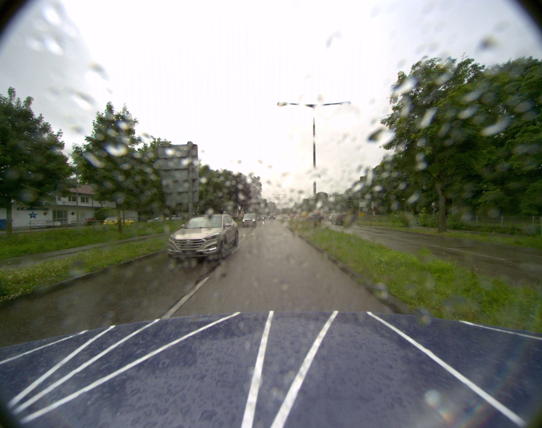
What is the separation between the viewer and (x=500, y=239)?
10498 millimetres

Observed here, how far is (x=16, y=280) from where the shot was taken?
4064 mm

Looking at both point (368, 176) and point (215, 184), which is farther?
point (368, 176)

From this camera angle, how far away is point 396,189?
43576 mm

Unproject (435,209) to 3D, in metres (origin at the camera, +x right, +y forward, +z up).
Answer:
(25.65, 29.90, 0.96)

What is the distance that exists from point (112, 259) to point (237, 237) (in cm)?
492

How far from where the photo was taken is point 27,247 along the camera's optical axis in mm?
8297

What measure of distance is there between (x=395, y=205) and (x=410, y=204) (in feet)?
19.2

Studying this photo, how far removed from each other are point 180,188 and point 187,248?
9.63 meters

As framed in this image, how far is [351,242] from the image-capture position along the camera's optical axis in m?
8.58

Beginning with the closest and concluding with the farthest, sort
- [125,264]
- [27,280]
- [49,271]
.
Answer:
1. [27,280]
2. [49,271]
3. [125,264]

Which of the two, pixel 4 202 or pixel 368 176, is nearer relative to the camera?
pixel 4 202

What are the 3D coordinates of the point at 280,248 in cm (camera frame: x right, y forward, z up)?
(40, 900, -153)

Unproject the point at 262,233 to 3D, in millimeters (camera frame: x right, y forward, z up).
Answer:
(-844, 16510, -1505)

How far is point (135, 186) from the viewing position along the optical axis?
11.8 meters

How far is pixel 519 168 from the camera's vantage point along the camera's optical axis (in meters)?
22.9

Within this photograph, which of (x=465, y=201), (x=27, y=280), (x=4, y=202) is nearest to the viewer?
(x=27, y=280)

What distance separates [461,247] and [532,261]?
2.29m

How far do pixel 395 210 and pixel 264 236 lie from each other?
4306 cm

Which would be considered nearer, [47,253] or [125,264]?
[125,264]

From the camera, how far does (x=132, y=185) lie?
1179cm

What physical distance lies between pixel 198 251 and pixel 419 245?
11006mm

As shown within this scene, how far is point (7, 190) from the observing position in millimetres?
12755
